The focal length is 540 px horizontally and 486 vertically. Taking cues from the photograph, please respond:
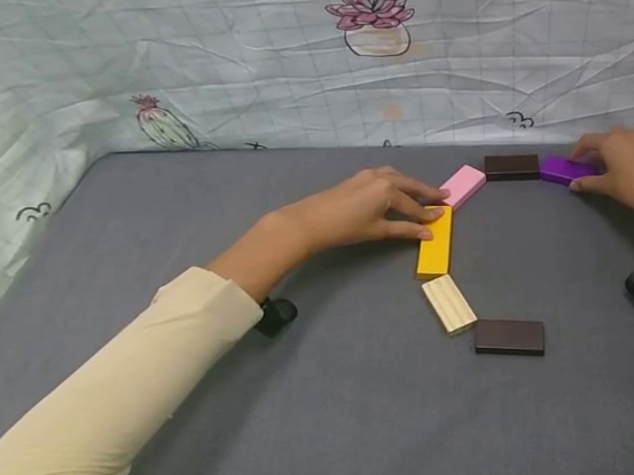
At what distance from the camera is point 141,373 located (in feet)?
1.278

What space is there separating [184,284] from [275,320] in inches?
3.74

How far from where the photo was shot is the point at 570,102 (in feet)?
1.778

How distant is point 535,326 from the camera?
1.478 ft

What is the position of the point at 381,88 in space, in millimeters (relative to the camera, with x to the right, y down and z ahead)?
(69, -185, 598)

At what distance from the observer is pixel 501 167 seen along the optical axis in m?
0.573

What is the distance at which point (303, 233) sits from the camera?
475 mm

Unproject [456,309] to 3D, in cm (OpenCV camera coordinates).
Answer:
(12.3, 7.4, 48.1)

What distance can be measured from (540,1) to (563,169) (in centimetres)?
19.6

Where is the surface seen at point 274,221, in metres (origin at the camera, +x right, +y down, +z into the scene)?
(-0.034, -0.016, 0.482)

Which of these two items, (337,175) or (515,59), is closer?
(515,59)

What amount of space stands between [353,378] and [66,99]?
464 millimetres

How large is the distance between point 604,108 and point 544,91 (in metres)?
0.074

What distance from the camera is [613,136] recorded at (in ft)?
1.498

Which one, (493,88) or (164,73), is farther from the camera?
(164,73)

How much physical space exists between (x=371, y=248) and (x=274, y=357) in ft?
0.467

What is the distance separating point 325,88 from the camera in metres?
0.608

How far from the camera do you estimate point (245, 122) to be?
0.671 m

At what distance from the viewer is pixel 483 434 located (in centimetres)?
42.4

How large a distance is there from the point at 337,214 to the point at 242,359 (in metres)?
0.171
